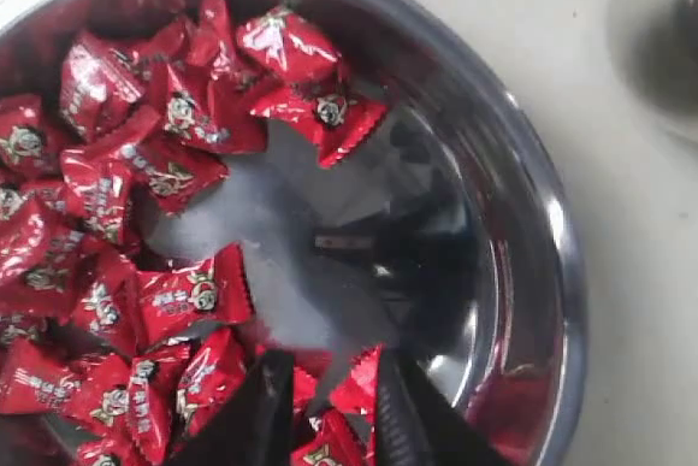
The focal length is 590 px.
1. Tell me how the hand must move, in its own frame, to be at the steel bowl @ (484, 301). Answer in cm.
Move the gripper 5.1 centimeters to the right, 2.2 centimeters down and 8.2 centimeters forward.
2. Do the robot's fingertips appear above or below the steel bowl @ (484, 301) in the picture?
The robot's fingertips appear below the steel bowl @ (484, 301) in the picture.
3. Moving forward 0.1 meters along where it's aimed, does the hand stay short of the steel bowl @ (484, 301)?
no
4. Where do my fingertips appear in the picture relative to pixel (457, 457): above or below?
The fingertips appear above pixel (457, 457) in the picture.
